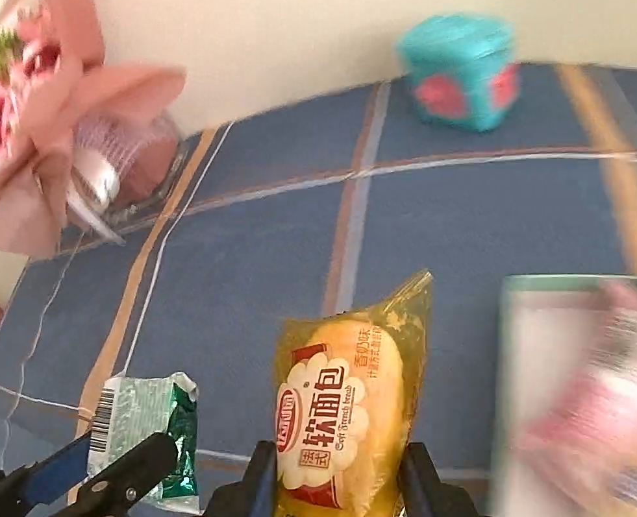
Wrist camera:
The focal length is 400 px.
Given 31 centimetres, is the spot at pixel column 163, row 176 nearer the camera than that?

nope

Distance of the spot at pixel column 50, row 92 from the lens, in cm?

25.3 centimetres

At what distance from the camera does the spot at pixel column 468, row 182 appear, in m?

0.276 metres

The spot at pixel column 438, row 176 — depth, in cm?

29.0 centimetres

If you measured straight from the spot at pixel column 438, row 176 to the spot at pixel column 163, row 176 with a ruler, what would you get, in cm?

32.9 centimetres

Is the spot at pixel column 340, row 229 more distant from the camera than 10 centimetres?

yep

